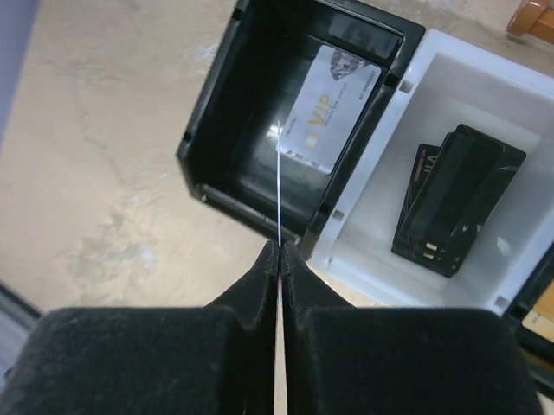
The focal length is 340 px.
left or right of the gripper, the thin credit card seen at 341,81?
Right
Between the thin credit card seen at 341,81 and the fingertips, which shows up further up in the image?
The thin credit card seen at 341,81
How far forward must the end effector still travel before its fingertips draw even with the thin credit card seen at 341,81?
0.176 m
